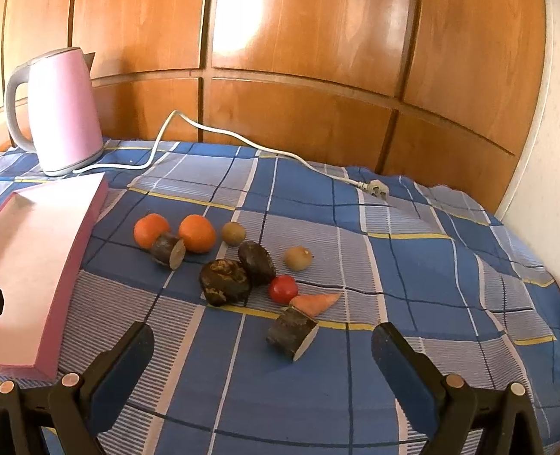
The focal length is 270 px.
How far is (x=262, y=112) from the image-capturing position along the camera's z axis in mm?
495

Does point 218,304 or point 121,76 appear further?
point 121,76

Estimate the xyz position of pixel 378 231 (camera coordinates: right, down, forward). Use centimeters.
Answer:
(13.6, 0.5, 35.0)

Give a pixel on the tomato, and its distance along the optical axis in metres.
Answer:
(283, 289), 0.226 metres

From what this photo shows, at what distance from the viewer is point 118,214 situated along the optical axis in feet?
0.97

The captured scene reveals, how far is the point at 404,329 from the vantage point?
8.84 inches

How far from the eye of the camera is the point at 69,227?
25.3cm

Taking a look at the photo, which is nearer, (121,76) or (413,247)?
(413,247)

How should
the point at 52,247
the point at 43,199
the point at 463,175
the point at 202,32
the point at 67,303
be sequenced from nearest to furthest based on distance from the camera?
the point at 67,303 → the point at 52,247 → the point at 43,199 → the point at 202,32 → the point at 463,175

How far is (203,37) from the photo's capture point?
16.07 inches

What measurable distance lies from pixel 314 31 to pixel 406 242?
40.0 centimetres

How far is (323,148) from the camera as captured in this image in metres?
0.53

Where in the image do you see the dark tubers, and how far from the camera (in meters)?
[224, 283], 0.215 meters

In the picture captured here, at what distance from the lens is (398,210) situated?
35.6cm

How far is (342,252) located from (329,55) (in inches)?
14.53

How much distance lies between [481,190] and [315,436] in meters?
0.67

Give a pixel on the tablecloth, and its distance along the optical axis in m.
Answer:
(354,375), 0.181 m

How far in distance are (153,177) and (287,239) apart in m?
0.24

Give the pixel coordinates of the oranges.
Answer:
(196, 233)

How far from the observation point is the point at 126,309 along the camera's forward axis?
7.62 inches

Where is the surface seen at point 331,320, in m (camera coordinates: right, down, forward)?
(0.048, 0.083, 0.226)
